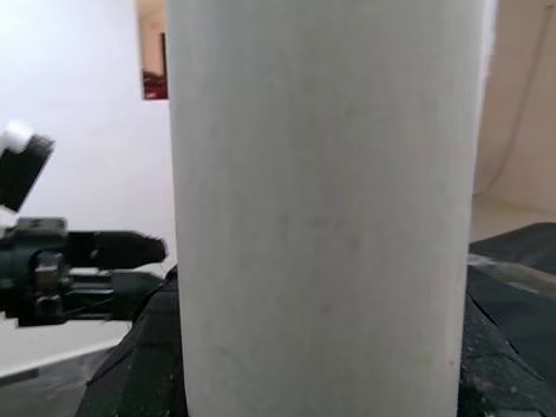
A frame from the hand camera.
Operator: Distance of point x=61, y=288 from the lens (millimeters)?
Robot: roughly 255 mm
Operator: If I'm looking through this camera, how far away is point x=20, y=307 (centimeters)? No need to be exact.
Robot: roughly 25 cm
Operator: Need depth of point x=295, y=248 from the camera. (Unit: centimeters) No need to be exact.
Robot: roughly 5 cm
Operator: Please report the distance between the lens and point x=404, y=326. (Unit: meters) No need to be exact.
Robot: roughly 0.05 m
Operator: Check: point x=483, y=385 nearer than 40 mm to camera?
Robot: no
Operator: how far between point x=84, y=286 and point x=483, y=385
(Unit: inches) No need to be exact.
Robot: roughly 10 in
